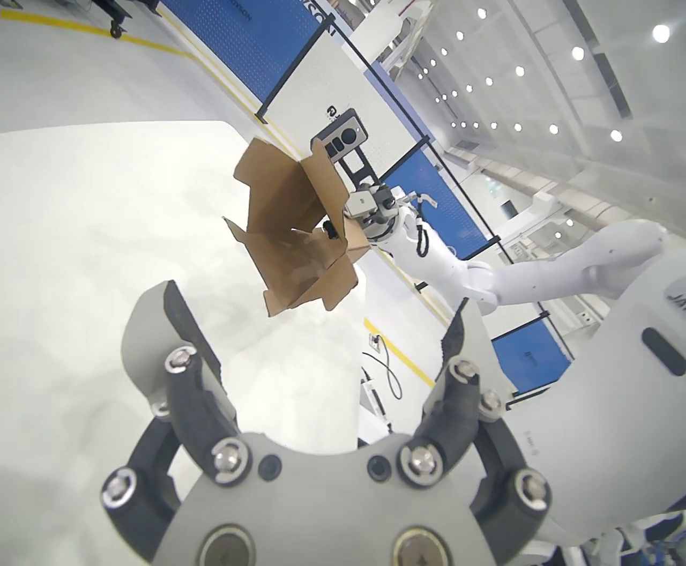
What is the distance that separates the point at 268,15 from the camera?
7.463ft

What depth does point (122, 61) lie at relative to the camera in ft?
4.940

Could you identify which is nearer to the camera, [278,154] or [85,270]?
[278,154]

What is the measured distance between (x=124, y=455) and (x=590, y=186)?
6.463m

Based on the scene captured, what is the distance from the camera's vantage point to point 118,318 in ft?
0.798

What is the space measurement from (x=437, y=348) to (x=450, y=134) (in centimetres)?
535.3

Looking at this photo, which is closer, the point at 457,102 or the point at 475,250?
the point at 475,250

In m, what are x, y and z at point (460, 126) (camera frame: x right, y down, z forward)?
(3.034, -3.680, 5.643)

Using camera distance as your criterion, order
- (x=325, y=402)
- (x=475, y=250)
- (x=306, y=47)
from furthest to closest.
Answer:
(x=475, y=250) → (x=306, y=47) → (x=325, y=402)

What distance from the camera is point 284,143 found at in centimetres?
290.1

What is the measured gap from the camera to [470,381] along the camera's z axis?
7.8 centimetres

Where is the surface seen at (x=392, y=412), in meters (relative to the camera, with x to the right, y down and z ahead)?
(0.415, 0.796, 1.617)

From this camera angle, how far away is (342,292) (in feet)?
0.605

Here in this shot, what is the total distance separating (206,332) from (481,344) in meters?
0.299

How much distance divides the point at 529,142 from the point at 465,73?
76.60 inches

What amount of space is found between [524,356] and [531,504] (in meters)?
4.119

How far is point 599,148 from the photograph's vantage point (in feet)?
12.305

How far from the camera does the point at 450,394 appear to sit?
0.074m

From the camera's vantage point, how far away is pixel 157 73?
1.748 m

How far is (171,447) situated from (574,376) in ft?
1.736

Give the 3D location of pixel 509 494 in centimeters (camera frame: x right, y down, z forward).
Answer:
(4.4, 5.0, 5.8)

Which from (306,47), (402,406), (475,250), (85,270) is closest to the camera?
(85,270)

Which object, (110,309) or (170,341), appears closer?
(170,341)
